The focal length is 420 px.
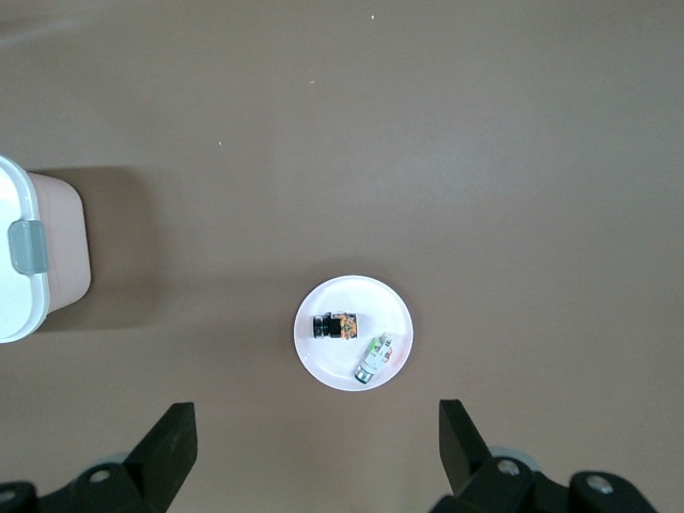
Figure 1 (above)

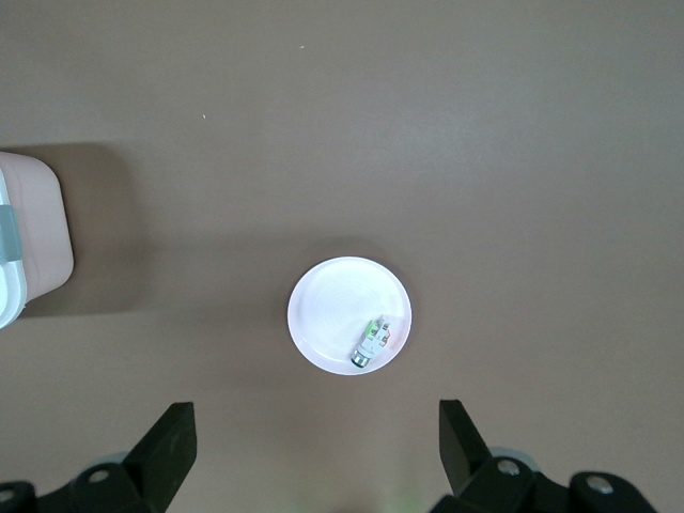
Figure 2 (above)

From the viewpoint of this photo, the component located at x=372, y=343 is 606 mm away.
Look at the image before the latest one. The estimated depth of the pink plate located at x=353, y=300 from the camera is 647 mm.
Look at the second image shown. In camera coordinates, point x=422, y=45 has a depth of 559 mm.
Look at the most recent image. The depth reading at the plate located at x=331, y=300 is 623 mm.
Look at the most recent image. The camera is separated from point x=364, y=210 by 603 mm.
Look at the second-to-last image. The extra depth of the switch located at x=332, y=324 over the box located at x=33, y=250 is 131 mm.
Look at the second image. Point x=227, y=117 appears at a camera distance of 583 mm.
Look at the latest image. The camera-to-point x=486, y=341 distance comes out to 635 mm.
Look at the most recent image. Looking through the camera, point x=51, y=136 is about 593 mm away.
